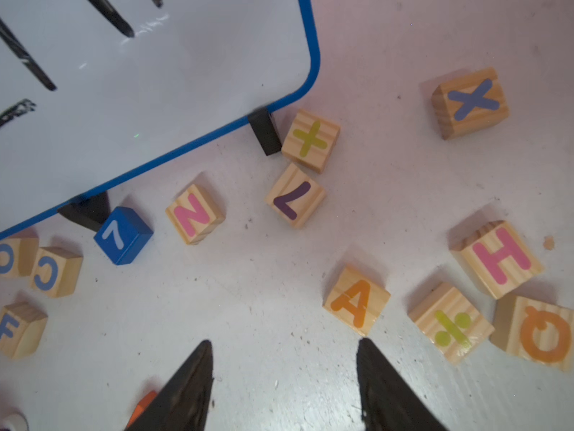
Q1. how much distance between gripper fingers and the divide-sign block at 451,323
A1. 10.5 centimetres.

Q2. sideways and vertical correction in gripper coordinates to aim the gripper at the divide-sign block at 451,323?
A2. Right: 9.3 centimetres, down: 2.8 centimetres.

